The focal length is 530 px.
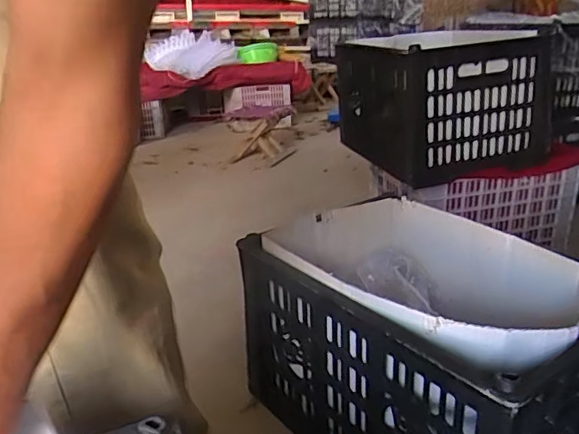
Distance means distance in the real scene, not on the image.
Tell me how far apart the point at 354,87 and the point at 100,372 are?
3.405 feet

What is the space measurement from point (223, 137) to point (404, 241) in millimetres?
1919

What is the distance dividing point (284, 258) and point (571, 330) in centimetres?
38.1

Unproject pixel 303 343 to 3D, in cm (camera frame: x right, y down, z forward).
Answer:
(2.1, 18.4, 77.3)

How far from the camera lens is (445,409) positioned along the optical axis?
55.8 centimetres

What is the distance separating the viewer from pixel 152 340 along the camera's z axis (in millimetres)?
510

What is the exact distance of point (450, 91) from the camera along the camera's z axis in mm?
1089

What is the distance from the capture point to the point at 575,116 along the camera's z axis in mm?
1507

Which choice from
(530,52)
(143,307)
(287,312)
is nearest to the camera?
(143,307)

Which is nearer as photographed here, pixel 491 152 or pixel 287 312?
pixel 287 312

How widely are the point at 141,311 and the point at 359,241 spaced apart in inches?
21.92

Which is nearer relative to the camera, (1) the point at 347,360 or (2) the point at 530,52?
(1) the point at 347,360

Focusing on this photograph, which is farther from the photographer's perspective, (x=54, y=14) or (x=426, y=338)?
(x=426, y=338)

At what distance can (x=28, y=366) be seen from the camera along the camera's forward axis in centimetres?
35.4

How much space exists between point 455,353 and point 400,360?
2.43 inches

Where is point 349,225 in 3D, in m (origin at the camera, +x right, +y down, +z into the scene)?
(0.109, 0.016, 0.957)

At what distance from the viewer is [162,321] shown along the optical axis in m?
0.53

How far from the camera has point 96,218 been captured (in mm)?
323

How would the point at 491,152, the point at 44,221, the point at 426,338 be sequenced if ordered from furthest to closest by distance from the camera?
the point at 491,152
the point at 426,338
the point at 44,221

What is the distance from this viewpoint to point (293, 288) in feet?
2.45

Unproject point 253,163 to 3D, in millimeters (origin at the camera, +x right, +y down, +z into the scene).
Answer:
(-154, -230, 2293)

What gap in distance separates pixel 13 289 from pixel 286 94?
262.7cm

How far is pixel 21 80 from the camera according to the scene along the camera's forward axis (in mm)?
292
